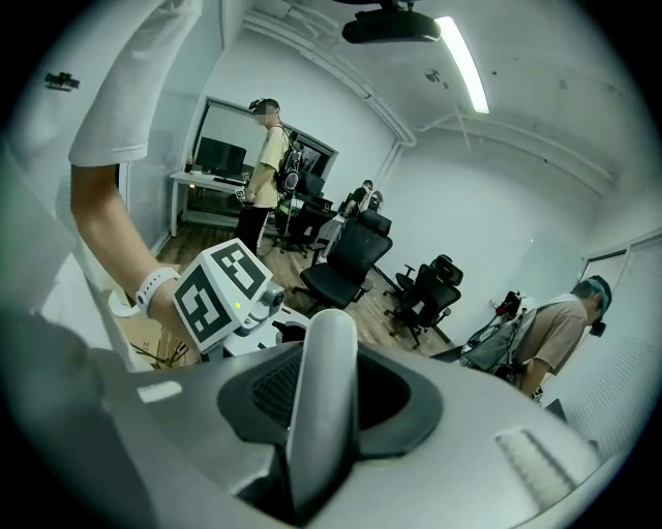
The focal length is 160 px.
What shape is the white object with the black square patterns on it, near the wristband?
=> It is shaped like a cube.
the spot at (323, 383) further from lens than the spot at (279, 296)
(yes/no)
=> No.
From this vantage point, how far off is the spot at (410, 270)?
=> 2.59 m.
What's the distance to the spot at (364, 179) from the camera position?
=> 3.06 m.
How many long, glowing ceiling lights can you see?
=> You can see one long, glowing ceiling light.
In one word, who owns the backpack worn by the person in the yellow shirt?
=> Unknown
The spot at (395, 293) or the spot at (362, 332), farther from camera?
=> The spot at (395, 293).
